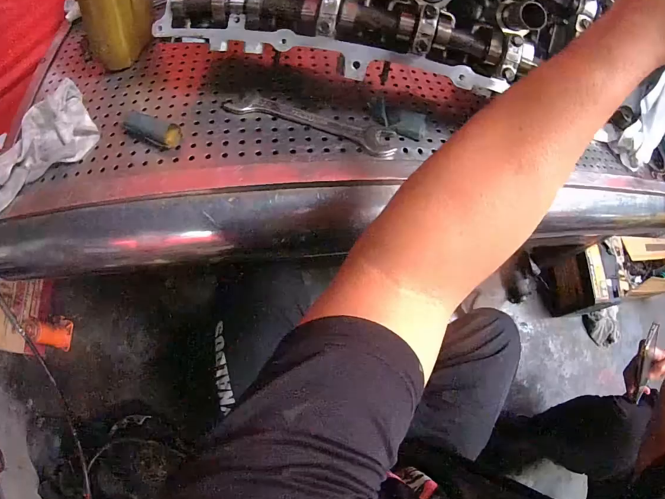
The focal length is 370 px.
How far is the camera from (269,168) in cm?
32.5

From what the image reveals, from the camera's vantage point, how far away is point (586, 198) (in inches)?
15.33

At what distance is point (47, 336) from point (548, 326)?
150.8 centimetres

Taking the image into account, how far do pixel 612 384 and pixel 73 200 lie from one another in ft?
4.80

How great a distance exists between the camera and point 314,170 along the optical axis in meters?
0.33

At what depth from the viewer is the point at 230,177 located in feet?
1.04

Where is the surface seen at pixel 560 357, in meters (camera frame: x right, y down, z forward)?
(0.721, 0.347, 0.963)

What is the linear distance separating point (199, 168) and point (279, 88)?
0.14 metres

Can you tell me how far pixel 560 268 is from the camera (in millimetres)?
932

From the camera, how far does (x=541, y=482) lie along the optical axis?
2.583 feet

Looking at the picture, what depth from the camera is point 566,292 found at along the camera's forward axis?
0.94m

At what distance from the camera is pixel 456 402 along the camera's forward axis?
51.2 cm

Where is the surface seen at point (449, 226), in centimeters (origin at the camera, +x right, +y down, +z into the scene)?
(6.3, -1.2, 19.0)

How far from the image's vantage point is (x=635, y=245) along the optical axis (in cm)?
96.7

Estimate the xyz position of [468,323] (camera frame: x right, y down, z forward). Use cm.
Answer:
(23.0, 12.5, 58.0)

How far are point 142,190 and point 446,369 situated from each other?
49.5 cm

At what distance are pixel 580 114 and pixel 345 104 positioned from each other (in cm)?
26.8
